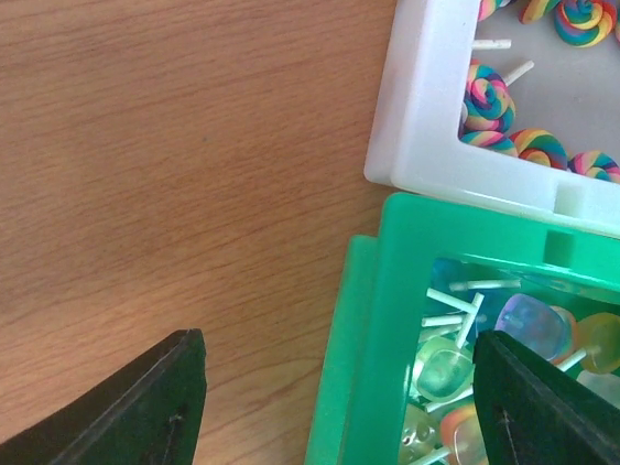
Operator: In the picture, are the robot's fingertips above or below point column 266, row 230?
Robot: The robot's fingertips appear below point column 266, row 230 in the picture.
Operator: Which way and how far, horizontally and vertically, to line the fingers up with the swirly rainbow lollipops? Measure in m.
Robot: It needs 0.094 metres to the right and 0.068 metres up.
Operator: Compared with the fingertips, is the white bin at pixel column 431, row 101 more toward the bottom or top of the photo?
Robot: The white bin at pixel column 431, row 101 is closer to the top edge than the fingertips.
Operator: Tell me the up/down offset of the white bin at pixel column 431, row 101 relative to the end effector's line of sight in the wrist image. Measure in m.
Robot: Looks like 0.055 metres up.
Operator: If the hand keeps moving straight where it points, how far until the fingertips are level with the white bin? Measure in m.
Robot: About 0.007 metres, forward only.
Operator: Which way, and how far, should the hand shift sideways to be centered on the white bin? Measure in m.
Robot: Maybe 0.016 metres to the right.
